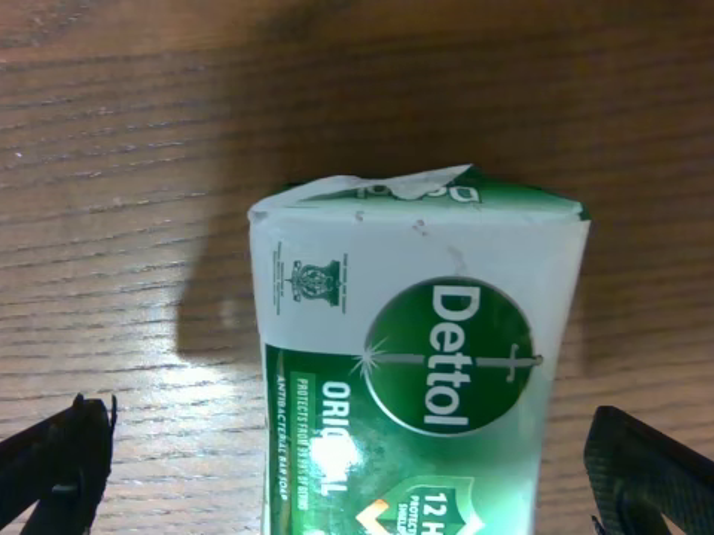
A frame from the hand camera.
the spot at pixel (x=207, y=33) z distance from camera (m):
0.094
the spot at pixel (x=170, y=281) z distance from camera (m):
0.109
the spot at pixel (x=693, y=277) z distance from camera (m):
0.103
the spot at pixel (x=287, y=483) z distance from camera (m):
0.088
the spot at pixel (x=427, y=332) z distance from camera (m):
0.077
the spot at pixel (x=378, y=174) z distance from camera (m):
0.100
